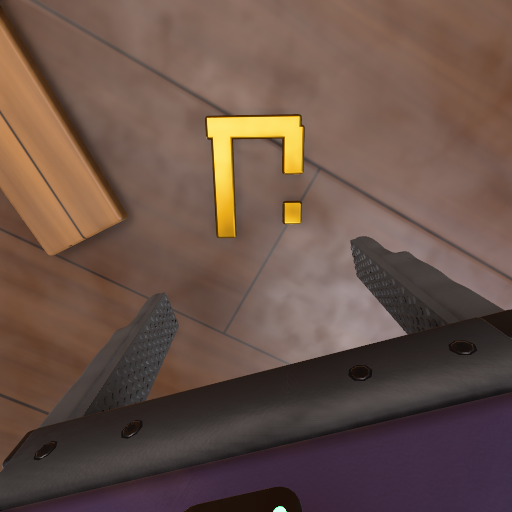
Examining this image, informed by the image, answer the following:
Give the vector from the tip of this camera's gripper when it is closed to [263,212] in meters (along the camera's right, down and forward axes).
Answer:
(0.002, -0.047, 0.028)

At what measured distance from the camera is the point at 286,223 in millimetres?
212

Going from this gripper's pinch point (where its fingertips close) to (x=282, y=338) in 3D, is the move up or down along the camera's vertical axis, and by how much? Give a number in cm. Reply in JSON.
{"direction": "down", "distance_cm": 4.7}

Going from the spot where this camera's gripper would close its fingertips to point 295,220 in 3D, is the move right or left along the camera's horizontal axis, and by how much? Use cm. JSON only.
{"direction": "right", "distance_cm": 2.4}

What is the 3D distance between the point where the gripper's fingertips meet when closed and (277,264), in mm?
43

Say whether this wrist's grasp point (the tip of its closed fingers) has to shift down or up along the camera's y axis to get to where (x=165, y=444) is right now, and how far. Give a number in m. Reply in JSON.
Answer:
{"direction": "down", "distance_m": 0.020}

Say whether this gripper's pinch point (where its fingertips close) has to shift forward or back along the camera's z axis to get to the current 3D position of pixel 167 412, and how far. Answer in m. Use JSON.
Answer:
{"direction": "back", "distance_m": 0.115}

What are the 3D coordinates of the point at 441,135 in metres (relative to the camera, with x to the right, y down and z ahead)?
(0.118, -0.076, 0.199)

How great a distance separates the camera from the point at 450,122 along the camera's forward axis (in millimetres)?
196

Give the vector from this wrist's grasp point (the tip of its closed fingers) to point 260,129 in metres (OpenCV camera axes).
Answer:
(0.000, -0.095, 0.009)

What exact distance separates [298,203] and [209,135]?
0.233 ft

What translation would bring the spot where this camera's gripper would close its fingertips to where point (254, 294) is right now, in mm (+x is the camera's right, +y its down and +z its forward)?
(-4, 12, 47)

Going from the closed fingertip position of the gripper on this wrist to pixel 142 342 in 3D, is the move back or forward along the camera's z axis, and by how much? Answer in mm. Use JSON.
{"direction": "back", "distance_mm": 41}

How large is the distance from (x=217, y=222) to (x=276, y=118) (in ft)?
0.247

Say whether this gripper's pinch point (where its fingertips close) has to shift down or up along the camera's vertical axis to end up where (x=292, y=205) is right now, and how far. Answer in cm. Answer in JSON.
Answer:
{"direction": "up", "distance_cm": 5.0}

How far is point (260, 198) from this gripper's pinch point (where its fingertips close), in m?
0.061

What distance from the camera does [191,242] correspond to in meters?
0.219

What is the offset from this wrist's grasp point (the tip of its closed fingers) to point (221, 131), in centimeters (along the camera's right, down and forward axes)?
(-2.4, -9.4, 0.9)

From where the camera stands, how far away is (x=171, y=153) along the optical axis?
0.661 feet
